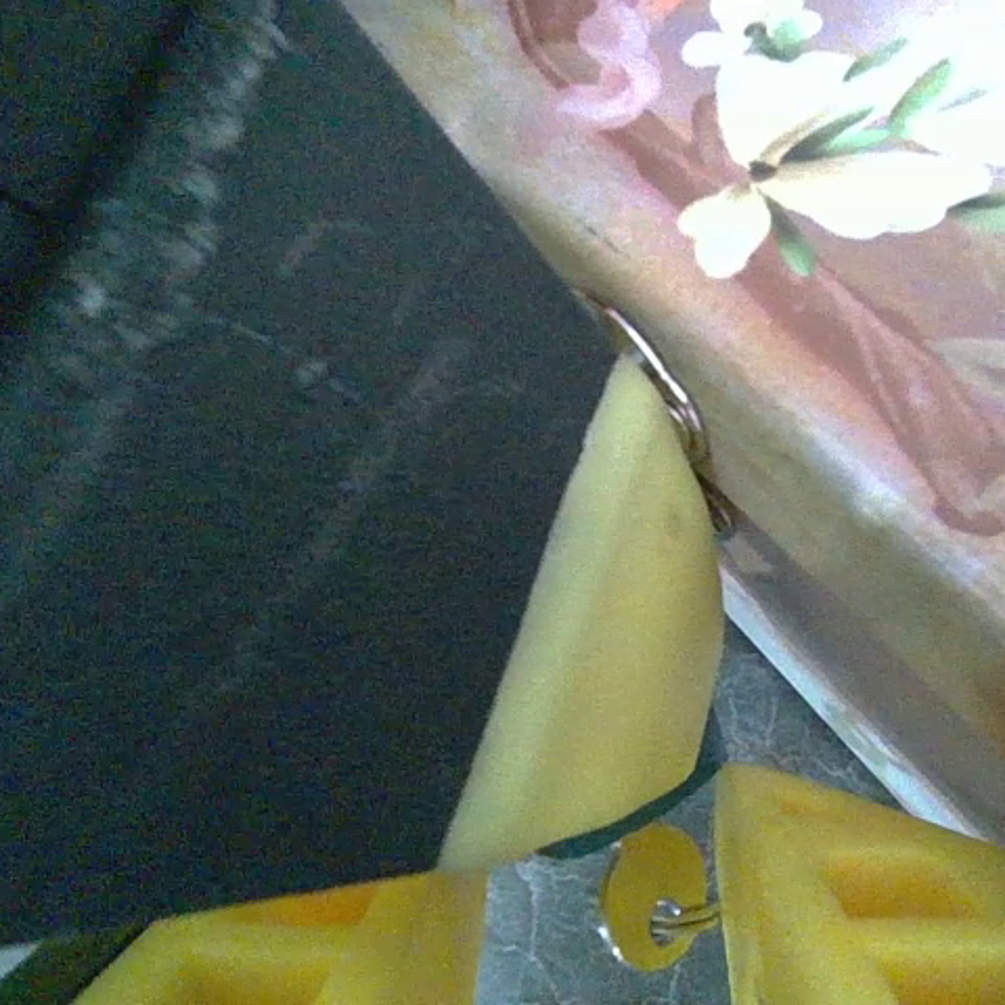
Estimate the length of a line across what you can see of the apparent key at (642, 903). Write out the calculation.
Actual size ≈ 1.8 cm
Edges: (603, 923), (706, 872)
Size in the image = √((706 - 603)² + (923 - 872)²) = 115 px
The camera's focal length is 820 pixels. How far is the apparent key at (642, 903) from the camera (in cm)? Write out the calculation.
Distance from the camera = focal length · actual size / size in the image = 820 · 1.8 / 115 = 12.8 cm
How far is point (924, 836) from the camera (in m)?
0.073
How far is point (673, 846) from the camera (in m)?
0.126
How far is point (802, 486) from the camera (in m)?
0.070
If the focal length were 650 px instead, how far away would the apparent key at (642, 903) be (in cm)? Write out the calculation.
Distance from the camera = focal length · actual size / size in the image = 650 · 1.8 / 115 = 10.2 cm
